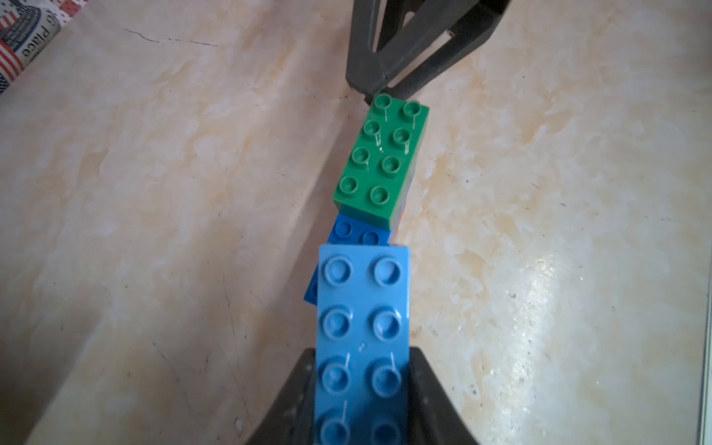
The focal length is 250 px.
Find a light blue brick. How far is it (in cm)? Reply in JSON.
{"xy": [364, 274], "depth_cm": 7.9}
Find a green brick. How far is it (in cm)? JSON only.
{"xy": [372, 187], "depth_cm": 11.1}
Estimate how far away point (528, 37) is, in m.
0.24
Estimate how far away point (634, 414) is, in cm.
14.6
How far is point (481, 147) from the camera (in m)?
0.21
